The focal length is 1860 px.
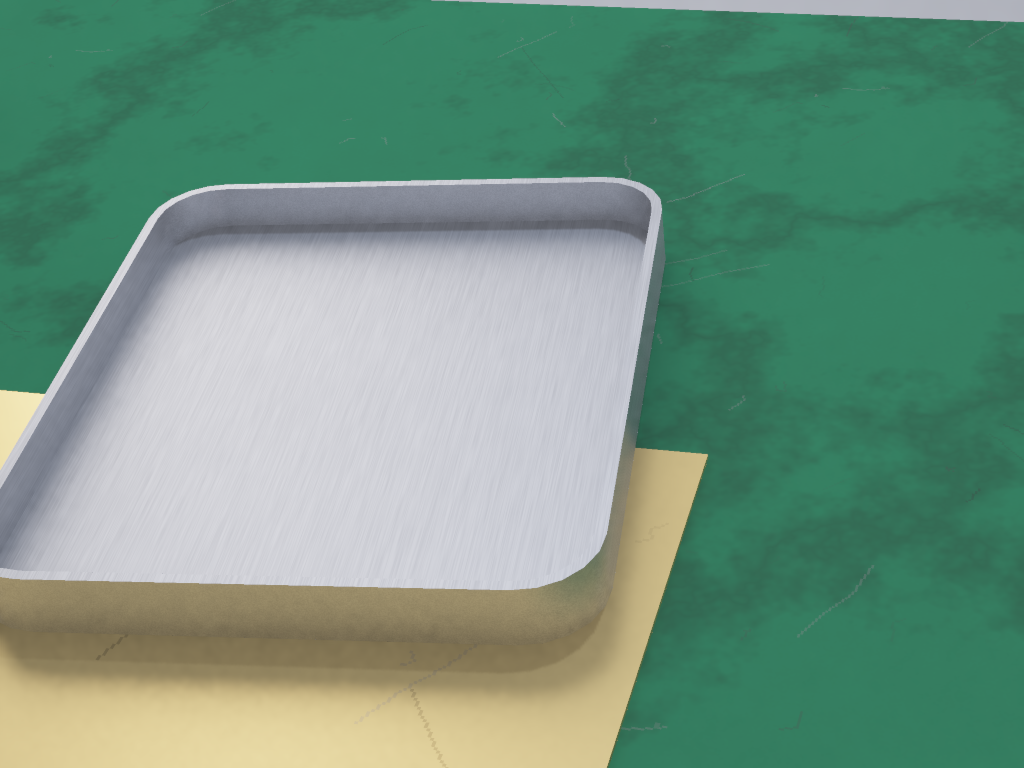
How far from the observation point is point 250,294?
447 mm

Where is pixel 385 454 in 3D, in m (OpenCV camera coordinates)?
(-0.026, 0.015, 0.389)

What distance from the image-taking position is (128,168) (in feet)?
1.690

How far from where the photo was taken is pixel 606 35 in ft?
1.806

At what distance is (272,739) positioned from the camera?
1.084 feet

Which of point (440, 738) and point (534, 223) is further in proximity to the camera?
point (534, 223)

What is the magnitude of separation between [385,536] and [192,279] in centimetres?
11.7

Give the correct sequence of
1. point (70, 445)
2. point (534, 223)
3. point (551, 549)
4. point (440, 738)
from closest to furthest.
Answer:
1. point (440, 738)
2. point (551, 549)
3. point (70, 445)
4. point (534, 223)

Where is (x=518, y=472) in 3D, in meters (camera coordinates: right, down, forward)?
(0.001, 0.018, 0.380)

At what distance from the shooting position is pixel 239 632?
352mm

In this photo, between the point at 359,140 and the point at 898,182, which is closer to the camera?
the point at 898,182

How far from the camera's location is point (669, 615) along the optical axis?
346 millimetres

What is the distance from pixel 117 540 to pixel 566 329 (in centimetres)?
11.1

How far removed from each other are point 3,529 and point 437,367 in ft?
0.326

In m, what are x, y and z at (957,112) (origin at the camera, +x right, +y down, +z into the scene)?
(0.117, -0.071, 0.489)

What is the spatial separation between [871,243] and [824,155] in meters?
0.045

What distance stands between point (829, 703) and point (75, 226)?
258mm

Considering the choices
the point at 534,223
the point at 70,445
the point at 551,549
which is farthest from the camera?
the point at 534,223

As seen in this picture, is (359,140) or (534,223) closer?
(534,223)

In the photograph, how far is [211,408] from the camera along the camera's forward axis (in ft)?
1.345

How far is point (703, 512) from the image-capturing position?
369mm

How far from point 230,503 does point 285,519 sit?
1.4cm

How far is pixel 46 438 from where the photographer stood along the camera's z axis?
0.398 metres
